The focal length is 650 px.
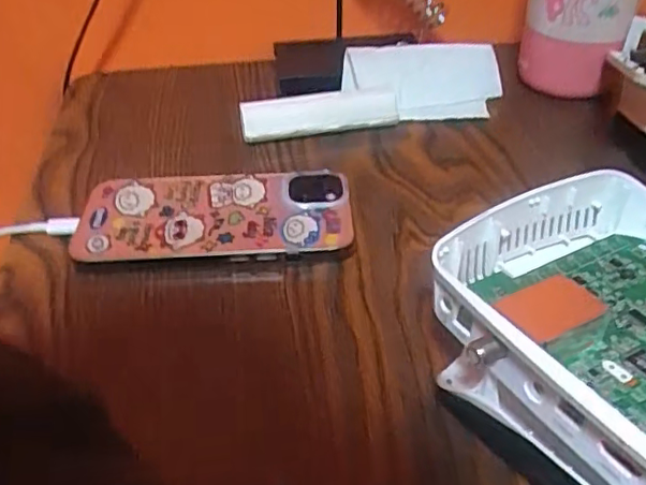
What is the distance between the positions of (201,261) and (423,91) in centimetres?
19.4

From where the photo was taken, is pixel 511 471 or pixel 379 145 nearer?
pixel 511 471

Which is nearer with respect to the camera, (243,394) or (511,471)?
(511,471)

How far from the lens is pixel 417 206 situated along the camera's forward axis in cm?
36.0

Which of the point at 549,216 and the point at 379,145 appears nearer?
the point at 549,216

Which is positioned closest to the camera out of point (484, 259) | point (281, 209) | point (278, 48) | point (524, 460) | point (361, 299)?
point (524, 460)

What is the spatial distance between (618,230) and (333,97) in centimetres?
20.1

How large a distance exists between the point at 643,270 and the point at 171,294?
0.219 metres

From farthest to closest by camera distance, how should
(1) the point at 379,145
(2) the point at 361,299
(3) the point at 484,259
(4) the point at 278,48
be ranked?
(4) the point at 278,48 → (1) the point at 379,145 → (2) the point at 361,299 → (3) the point at 484,259

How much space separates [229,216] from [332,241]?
59mm

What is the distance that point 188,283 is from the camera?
1.076 ft

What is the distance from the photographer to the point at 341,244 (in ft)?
1.072

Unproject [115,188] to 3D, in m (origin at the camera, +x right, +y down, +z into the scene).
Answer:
(-0.117, -0.031, 0.365)

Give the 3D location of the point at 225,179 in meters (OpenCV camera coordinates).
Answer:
(-0.055, -0.036, 0.369)

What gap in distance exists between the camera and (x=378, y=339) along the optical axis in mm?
287

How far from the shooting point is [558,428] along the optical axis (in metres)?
0.209

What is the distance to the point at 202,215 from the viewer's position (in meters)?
0.346

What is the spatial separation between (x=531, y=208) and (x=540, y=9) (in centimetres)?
20.8

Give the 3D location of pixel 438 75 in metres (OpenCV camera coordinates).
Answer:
(0.076, -0.110, 0.425)

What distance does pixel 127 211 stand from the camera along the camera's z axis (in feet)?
1.164

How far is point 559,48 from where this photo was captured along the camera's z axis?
410 millimetres

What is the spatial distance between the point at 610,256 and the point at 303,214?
0.150m

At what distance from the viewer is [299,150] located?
1.352 feet
